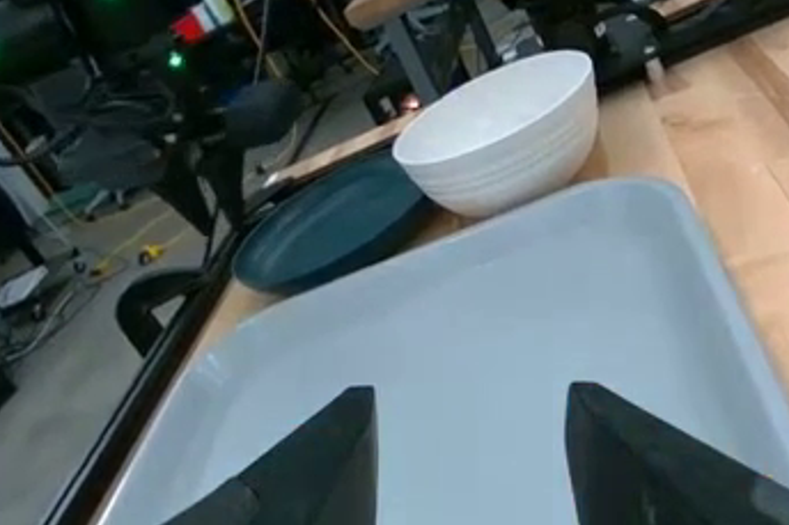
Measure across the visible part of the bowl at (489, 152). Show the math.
Actual size ≈ 13.2 cm
Edges: (411, 176), (597, 101)
Apparent size = √((597 - 411)² + (176 - 101)²) = 201 px
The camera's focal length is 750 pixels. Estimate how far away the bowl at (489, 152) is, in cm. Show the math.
Depth = focal length × actual size / apparent size = 750 × 13.2 / 201 = 49.3 cm
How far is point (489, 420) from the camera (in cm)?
36.9
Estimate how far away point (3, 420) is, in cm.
303.3
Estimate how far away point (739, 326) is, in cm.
30.4
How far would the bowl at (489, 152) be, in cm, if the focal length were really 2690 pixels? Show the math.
Depth = focal length × actual size / apparent size = 2690 × 13.2 / 201 = 176.7 cm
